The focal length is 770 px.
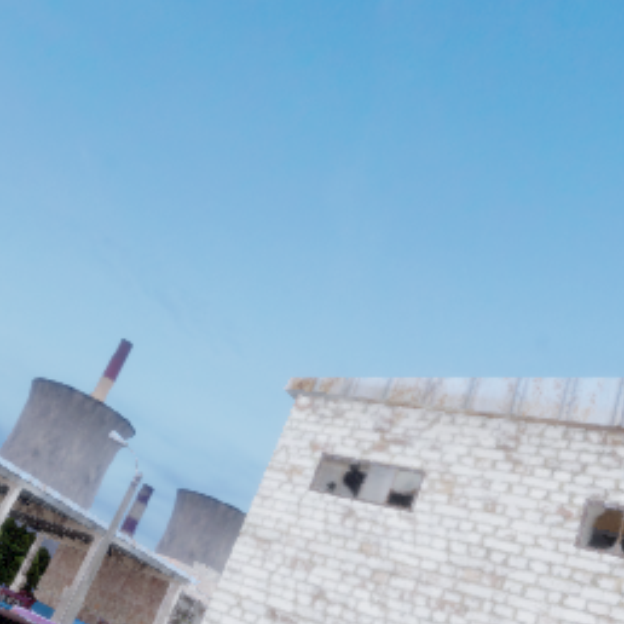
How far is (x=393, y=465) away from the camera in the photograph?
60.7 feet

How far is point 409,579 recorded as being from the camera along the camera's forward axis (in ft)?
54.4

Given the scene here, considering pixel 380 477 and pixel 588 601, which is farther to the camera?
pixel 380 477

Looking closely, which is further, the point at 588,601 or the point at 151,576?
the point at 151,576

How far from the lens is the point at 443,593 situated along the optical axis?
16.1 meters

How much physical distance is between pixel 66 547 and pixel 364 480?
33265 millimetres

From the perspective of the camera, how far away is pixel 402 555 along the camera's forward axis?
17.0 metres

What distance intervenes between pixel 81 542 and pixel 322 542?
115 ft

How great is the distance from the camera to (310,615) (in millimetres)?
17086

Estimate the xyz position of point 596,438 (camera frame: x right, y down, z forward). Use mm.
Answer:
(5873, 2778, 16625)

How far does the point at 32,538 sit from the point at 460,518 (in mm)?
61843

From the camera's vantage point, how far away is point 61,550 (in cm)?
4959

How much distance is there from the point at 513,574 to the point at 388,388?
5.54 m

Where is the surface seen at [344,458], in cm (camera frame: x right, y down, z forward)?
(74, 378, 1926)

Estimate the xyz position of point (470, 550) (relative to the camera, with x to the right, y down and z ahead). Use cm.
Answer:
(327, 512, 1638)

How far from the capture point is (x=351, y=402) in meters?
20.2

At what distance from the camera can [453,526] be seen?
55.3 ft

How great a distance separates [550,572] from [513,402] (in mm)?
3821

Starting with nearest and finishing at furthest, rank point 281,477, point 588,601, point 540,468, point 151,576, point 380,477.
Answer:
point 588,601 < point 540,468 < point 281,477 < point 380,477 < point 151,576

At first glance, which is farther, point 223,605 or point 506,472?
point 223,605

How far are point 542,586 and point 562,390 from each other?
426cm

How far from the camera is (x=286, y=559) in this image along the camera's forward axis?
18226 mm

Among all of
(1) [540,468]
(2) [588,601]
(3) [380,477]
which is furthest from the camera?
(3) [380,477]
